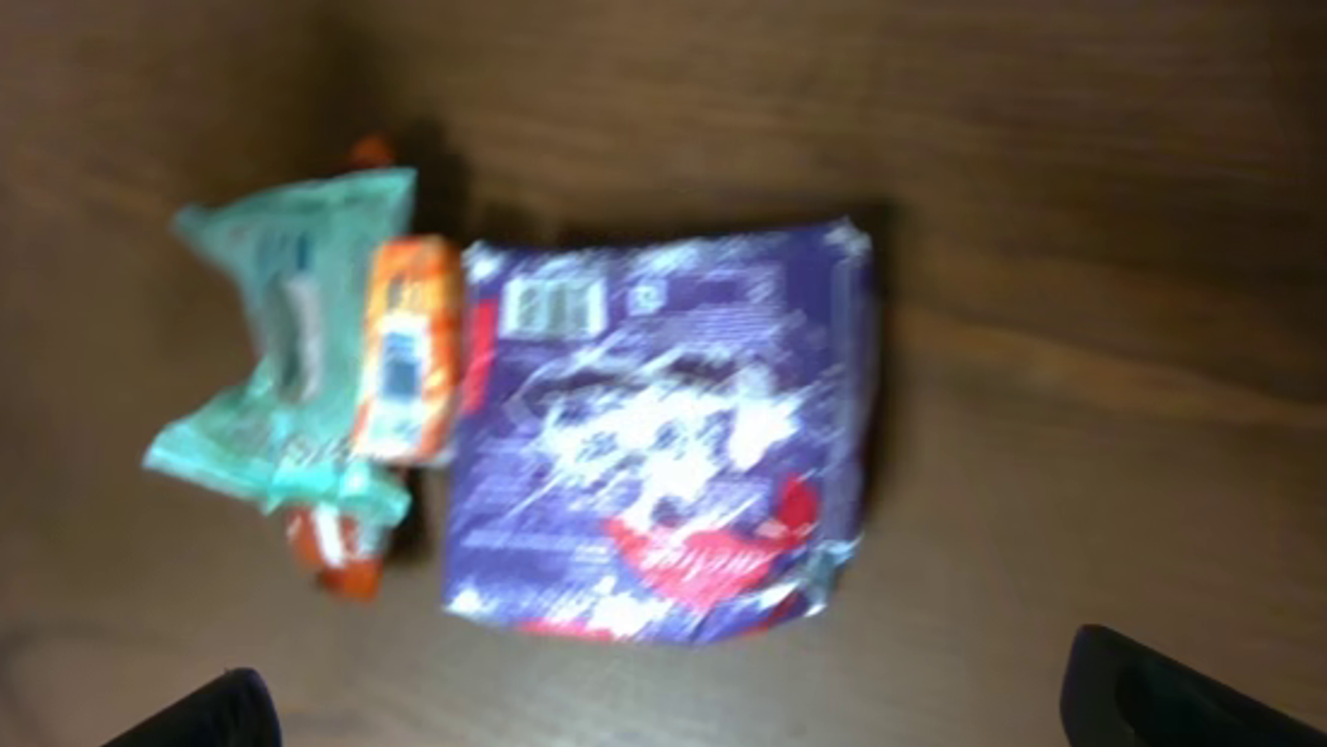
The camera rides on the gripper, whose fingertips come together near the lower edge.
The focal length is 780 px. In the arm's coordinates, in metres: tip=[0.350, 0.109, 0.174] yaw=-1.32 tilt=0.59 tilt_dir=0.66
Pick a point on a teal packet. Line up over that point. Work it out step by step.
Teal packet: at (258, 446)
Spot straight below the gripper: (765, 606)
Error right in the picture: about -0.169 m
Error up in the picture: about 0.046 m
Picture right, in the arm's axes = (cos(yaw), sin(yaw)) = (cos(-1.32), sin(-1.32)) = (0.248, -0.969)
Picture up, in the arm's axes = (-sin(yaw), cos(yaw)) = (0.969, 0.248)
Move = error right * picture right + error up * picture up = -0.169 * (0.248, -0.969) + 0.046 * (0.969, 0.248) = (0.003, 0.175) m
Target = tip + move = (0.350, 0.109) + (0.003, 0.175) = (0.353, 0.284) m
Length of the move = sqrt(0.003^2 + 0.175^2) = 0.175 m
Lined up before the move (within 0.02 m)? 0.175 >= 0.02, so no
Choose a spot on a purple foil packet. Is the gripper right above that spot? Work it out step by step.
Purple foil packet: at (656, 473)
Spot straight below the gripper: (765, 606)
Error right in the picture: about -0.029 m
Error up in the picture: about 0.036 m
Picture right, in the arm's axes = (cos(yaw), sin(yaw)) = (cos(-1.32), sin(-1.32)) = (0.248, -0.969)
Picture up, in the arm's axes = (-sin(yaw), cos(yaw)) = (0.969, 0.248)
Move = error right * picture right + error up * picture up = -0.029 * (0.248, -0.969) + 0.036 * (0.969, 0.248) = (0.028, 0.037) m
Target = tip + move = (0.350, 0.109) + (0.028, 0.037) = (0.378, 0.146) m
Length of the move = sqrt(0.028^2 + 0.037^2) = 0.046 m
Lined up (within 0.02 m)? 0.046 >= 0.02, so no
